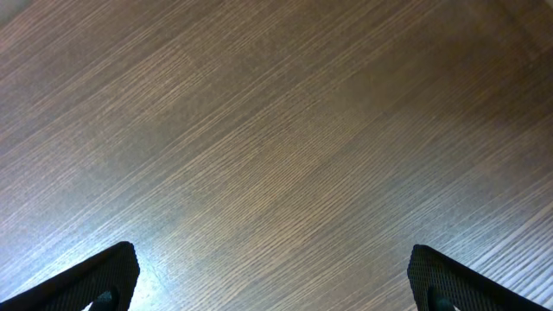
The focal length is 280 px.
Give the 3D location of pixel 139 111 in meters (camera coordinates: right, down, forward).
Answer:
(-0.143, -0.045, 0.297)

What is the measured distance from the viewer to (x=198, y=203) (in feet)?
0.957

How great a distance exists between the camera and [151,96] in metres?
0.297

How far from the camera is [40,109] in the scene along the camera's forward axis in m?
0.303

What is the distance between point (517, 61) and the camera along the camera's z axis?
0.280m

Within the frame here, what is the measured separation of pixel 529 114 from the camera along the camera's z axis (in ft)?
0.912

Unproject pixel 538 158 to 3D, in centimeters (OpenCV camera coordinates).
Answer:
(26.3, 0.4, 27.6)

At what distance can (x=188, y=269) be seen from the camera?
29.0 centimetres

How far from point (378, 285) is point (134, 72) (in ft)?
1.105

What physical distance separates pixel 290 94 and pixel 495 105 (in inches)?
8.14

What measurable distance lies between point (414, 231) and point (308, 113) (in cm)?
15.9

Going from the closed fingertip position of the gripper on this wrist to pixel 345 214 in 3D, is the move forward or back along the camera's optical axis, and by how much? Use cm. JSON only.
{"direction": "forward", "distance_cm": 18.9}

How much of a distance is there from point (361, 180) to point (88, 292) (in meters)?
0.253

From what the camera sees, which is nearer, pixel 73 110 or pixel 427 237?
pixel 427 237

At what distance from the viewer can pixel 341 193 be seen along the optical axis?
0.285 meters

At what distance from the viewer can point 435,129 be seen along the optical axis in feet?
0.925

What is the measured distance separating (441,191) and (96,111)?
0.369 meters

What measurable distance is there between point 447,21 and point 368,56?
89mm

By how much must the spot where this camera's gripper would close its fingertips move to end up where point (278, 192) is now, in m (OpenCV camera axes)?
(0.005, 0.004, 0.193)

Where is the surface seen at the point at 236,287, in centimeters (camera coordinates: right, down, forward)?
(-3.9, 13.6, 28.7)

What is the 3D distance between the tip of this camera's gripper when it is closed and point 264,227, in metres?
0.197

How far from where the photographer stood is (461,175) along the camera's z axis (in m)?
0.279

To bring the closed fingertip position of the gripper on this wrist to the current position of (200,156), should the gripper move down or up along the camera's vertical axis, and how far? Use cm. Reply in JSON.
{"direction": "up", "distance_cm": 3.2}
